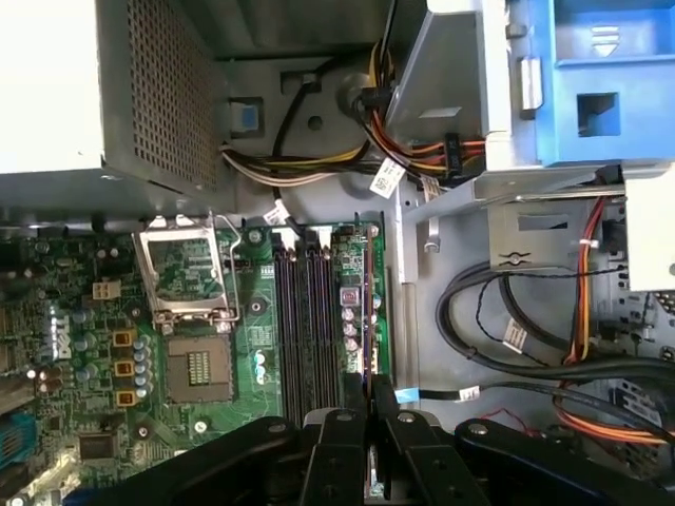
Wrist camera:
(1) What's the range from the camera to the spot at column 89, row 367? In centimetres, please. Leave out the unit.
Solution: 25.5
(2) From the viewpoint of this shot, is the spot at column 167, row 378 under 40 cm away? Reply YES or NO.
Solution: YES
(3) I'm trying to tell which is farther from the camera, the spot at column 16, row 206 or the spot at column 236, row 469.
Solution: spot at column 16, row 206
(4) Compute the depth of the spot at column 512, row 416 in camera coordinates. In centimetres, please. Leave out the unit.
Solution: 26.9
